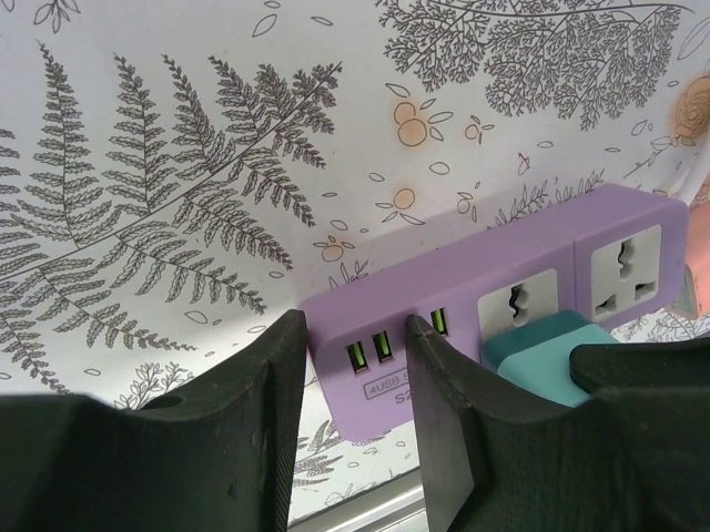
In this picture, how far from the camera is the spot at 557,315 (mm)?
Around 161mm
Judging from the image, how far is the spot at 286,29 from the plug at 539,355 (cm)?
Around 13.2cm
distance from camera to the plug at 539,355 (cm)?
Around 14.3cm
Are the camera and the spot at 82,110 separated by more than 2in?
Yes
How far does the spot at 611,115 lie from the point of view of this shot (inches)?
Around 7.1in
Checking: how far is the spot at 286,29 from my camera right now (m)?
Around 0.133m
